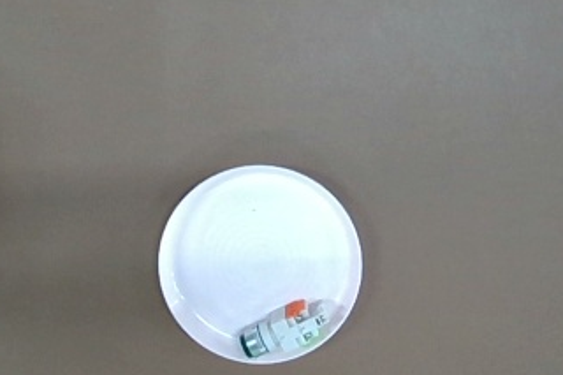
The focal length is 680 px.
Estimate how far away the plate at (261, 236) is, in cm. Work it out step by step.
Real size ≈ 18.5 cm
Edge pixels: (159, 264), (361, 264)
Apparent size = 361 - 159 = 202 px
Distance from the camera = focal length * real size / apparent size = 680 * 18.5 / 202 = 62.3 cm
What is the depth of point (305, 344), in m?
0.615
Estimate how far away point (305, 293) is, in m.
0.634
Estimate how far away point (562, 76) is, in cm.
60.9
